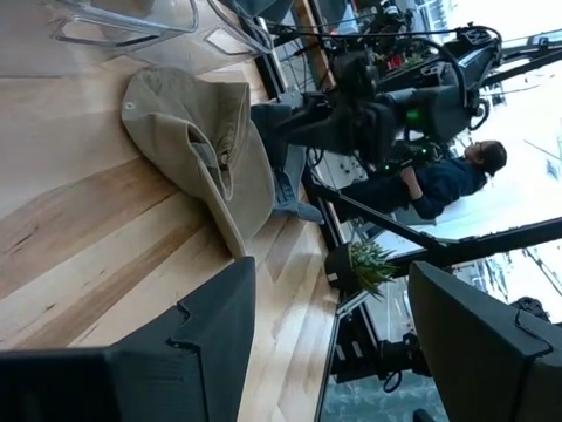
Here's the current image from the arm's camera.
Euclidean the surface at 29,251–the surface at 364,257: 59 centimetres
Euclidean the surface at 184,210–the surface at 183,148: 8 centimetres
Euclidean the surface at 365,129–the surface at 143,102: 23 centimetres
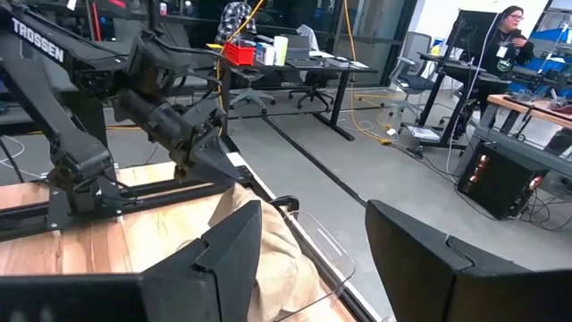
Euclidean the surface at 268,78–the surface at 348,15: 155 centimetres
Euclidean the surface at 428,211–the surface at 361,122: 169 centimetres
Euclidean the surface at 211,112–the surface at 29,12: 32 centimetres
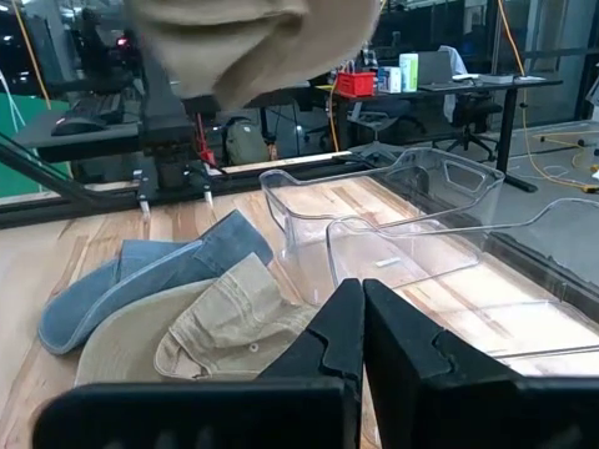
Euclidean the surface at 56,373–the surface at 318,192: 50 centimetres
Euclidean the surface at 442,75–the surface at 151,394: 293 centimetres
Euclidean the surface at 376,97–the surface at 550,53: 337 centimetres
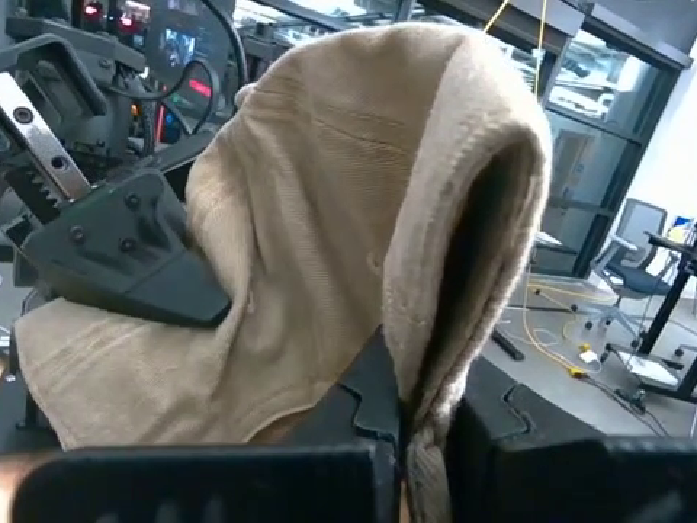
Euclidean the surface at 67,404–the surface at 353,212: 11 centimetres
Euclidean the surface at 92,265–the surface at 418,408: 15 centimetres
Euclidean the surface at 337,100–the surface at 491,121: 8 centimetres
